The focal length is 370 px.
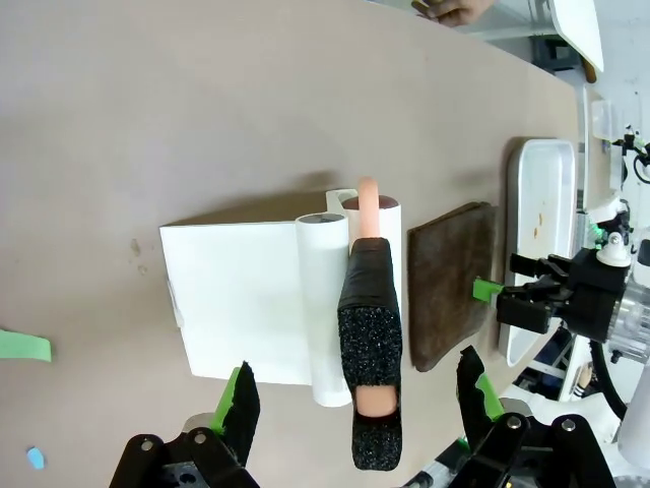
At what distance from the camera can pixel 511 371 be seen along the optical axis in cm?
62.5

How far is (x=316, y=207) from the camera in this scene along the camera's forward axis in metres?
0.27

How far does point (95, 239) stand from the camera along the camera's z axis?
0.596 ft

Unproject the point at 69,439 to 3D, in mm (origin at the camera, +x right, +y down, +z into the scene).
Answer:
(-171, 127, 181)

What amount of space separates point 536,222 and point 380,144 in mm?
405

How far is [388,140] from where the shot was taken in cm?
30.8

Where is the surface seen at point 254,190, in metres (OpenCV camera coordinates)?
(-0.047, -0.039, 0.240)

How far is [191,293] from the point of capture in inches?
8.35

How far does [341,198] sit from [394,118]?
99mm

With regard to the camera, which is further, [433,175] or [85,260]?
[433,175]

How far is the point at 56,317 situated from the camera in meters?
0.17

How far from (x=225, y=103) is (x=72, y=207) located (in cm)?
11.3

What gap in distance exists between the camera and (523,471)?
3.09 inches

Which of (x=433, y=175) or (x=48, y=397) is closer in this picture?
(x=48, y=397)

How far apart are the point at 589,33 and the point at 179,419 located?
131.7cm

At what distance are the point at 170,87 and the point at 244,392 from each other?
175 mm

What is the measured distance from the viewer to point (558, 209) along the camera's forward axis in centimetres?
62.3

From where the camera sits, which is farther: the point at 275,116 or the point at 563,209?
the point at 563,209

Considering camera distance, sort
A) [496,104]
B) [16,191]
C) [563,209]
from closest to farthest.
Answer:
[16,191] < [496,104] < [563,209]

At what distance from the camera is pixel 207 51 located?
199 millimetres

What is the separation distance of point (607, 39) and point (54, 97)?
156.57 inches

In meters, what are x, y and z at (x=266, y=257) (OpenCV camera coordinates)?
(-0.031, 0.004, 0.196)

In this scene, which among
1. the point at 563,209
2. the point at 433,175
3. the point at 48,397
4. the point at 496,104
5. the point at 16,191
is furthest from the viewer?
the point at 563,209
